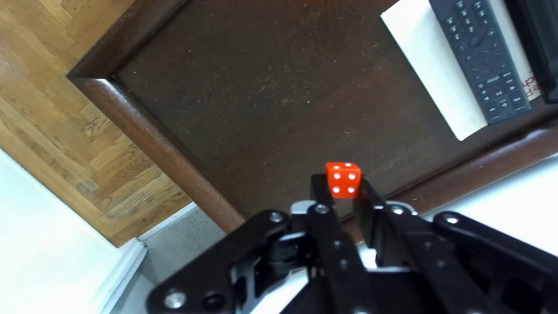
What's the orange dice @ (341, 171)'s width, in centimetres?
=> 1.6
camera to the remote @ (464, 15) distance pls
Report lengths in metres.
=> 0.320
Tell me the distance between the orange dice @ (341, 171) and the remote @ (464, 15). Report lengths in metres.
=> 0.267
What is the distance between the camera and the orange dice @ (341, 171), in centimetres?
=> 15.8
